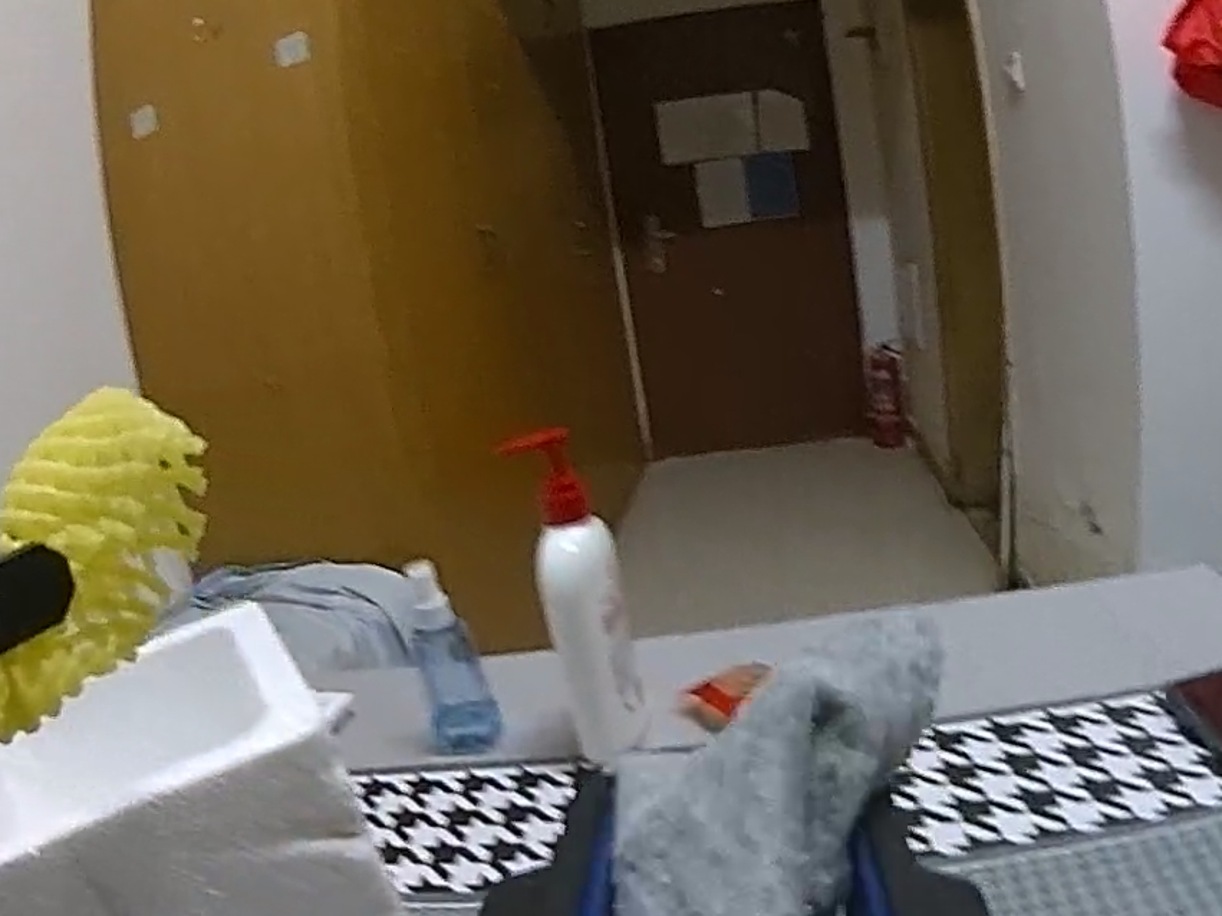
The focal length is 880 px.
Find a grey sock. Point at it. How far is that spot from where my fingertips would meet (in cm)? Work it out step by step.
Where the fingertips would meet: pixel (738, 817), depth ≈ 12.9 cm
Grey sock: pixel (733, 839), depth ≈ 9.6 cm
Ahead = object depth - fingertip depth = 9.6 - 12.9 = -3.3 cm
Right of the fingertips ≈ -0.1 cm
Down from the fingertips ≈ -0.7 cm
Distance = √(ahead² + right² + down²) = √((-3.3)² + (-0.1)² + (-0.7)²) = 3.4 cm
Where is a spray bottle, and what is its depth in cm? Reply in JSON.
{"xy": [582, 592], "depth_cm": 48.2}
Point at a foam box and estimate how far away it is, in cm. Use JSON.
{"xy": [127, 865], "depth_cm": 23.6}
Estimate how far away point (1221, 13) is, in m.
0.974
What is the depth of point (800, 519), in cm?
313.8
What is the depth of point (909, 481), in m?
3.352
